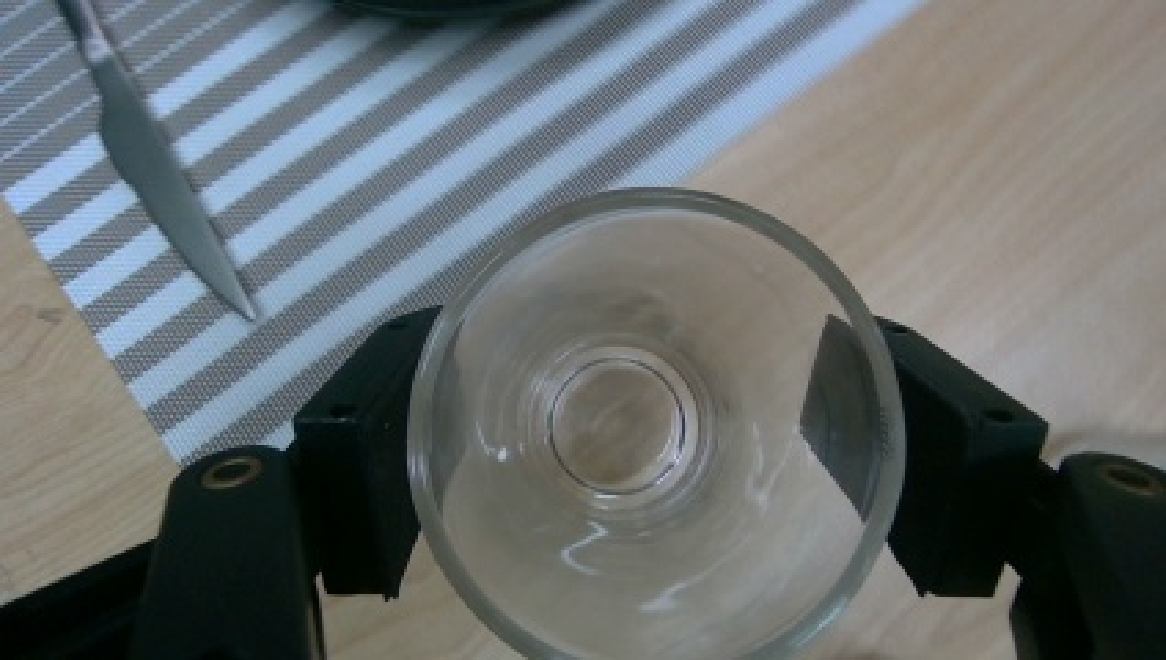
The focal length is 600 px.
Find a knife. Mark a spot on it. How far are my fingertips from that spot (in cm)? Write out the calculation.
Where the fingertips would meet: at (634, 370), depth ≈ 11.4 cm
Knife: at (158, 166), depth ≈ 21.8 cm
Forward = object depth - fingertip depth = 21.8 - 11.4 = 10.4 cm
Right of the fingertips ≈ -16.6 cm
Down from the fingertips ≈ -6.8 cm
Distance = √(forward² + right² + down²) = √(10.4² + (-16.6)² + (-6.8)²) = 20.7 cm
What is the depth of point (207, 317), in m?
0.212
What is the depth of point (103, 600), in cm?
6.1
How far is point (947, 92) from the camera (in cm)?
21.8
